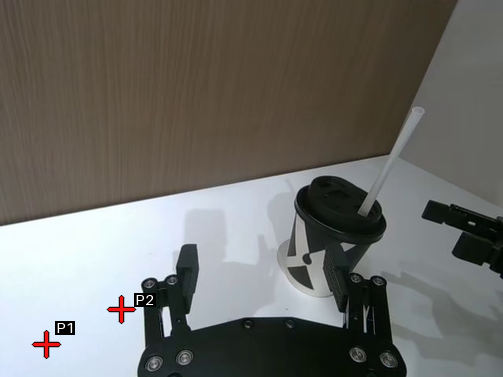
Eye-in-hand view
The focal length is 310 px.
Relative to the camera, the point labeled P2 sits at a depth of 26.9 centimeters.
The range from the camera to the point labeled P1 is 23.1 centimeters.
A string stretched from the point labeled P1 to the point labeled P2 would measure 5.8 centimeters.
